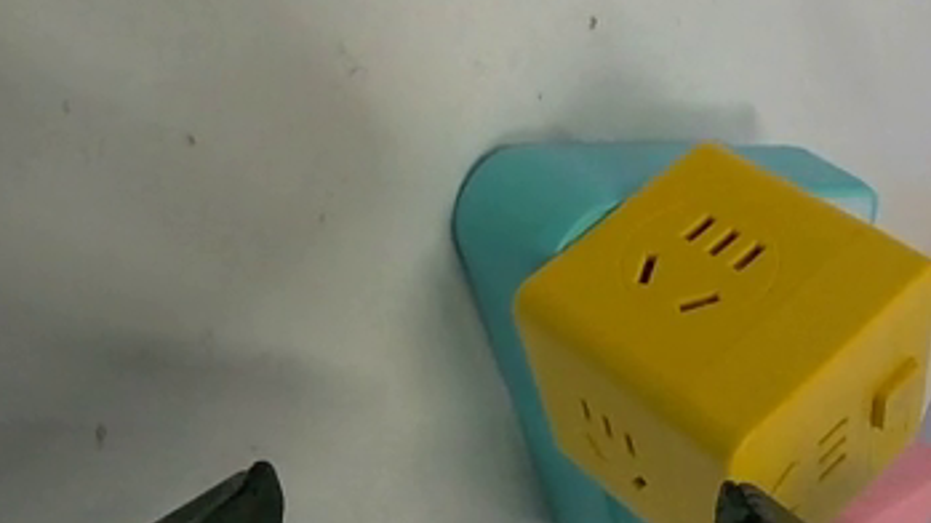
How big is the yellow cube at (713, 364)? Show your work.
Actual span ≈ 7.6 cm
Endpoints: (599, 479), (857, 221)
Apparent span = √((857 − 599)² + (479 − 221)²) = 365 px
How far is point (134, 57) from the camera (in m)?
0.152
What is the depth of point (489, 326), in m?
0.248
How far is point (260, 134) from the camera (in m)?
0.176
